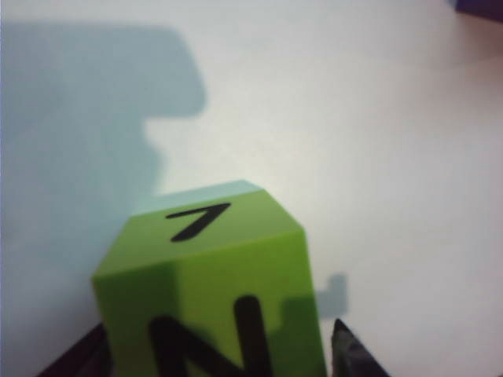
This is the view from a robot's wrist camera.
The left-right offset of the block near column 203, row 286 with respect to the end effector is 0.3 centimeters to the left.
For the fingers to point right at the block near column 203, row 286, the wrist-cam view says move up.
